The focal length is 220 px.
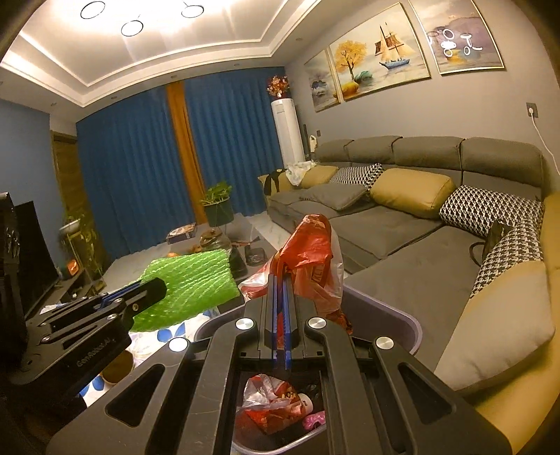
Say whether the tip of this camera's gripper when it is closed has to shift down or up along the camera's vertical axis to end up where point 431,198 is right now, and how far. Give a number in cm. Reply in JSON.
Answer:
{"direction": "up", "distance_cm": 22.4}

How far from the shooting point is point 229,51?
228.5cm

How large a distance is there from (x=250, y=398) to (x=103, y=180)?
142.23 inches

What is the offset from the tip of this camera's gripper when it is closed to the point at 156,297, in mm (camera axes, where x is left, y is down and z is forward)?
(88, 12, 3)

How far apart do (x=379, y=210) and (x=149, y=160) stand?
3.05 m

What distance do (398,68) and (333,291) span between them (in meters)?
2.12

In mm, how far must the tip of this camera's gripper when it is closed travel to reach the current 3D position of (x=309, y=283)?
18

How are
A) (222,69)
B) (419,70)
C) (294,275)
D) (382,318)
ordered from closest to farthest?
1. (294,275)
2. (382,318)
3. (419,70)
4. (222,69)

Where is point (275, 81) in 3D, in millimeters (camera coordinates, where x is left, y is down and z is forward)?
(47, -2291, 2805)

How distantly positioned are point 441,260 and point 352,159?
5.482 feet

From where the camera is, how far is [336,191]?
170.9cm

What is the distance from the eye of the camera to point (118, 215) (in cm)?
268.3

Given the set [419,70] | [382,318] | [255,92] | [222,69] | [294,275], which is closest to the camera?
[294,275]

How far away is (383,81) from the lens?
59.43 inches

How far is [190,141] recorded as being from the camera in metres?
2.85

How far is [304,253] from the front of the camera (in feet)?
0.43

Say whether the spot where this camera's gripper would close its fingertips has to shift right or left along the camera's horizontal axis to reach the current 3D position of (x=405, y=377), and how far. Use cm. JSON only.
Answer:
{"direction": "right", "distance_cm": 4.3}

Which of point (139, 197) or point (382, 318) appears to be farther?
point (139, 197)

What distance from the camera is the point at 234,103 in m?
2.92

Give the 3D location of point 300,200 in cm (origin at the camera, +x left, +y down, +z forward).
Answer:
(-21.5, -28.4, 208.3)

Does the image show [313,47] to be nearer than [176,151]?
Yes

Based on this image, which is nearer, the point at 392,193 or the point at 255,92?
the point at 392,193

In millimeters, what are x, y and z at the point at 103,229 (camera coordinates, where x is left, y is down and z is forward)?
(2772, 7, 2623)

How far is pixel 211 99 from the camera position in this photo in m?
2.78

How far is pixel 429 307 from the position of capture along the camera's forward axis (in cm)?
53.8

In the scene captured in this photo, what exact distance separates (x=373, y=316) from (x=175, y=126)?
3.37 metres

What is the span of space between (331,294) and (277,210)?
7.669 ft
